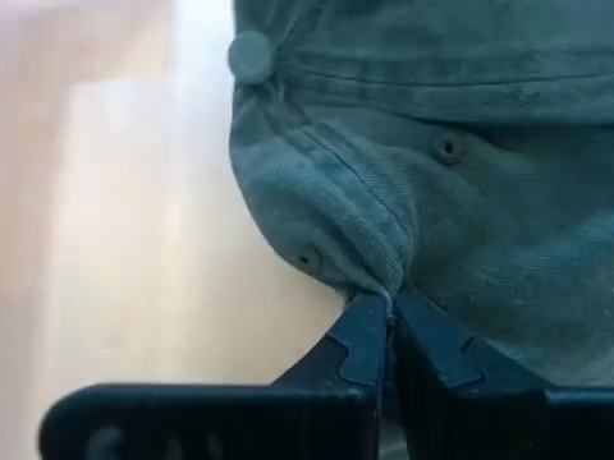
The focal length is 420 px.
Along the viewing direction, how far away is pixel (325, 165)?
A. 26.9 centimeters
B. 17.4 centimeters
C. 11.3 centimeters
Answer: C
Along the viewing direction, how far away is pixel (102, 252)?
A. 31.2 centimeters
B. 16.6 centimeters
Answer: B
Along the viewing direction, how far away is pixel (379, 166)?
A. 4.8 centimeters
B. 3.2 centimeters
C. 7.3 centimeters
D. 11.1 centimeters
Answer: D
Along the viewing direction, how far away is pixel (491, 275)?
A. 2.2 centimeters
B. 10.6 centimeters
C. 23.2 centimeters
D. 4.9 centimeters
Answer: B
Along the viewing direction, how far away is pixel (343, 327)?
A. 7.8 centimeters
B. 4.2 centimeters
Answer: A
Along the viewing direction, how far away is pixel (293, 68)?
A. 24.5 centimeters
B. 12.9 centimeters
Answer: B
